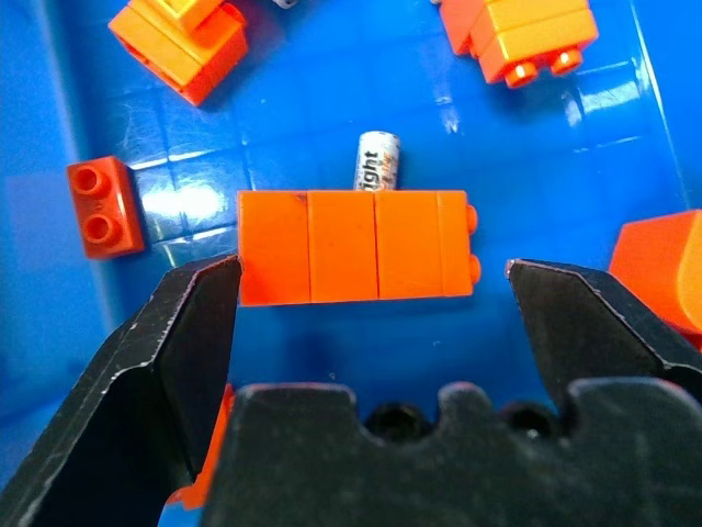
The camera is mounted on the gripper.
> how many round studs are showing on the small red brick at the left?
There are two studs showing.
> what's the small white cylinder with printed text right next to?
It's right next to the long orange block stack.
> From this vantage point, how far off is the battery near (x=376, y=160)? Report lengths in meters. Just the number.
0.13
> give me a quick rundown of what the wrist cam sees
A shiny blue surface, like a tray or bin, holds several orange, yellow and red toy bricks. A long orange stack sits between the open black gripper jaws, with a small white printed cylinder beside it.
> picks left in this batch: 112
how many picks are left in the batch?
112 picks
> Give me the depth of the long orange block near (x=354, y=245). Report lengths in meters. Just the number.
0.12
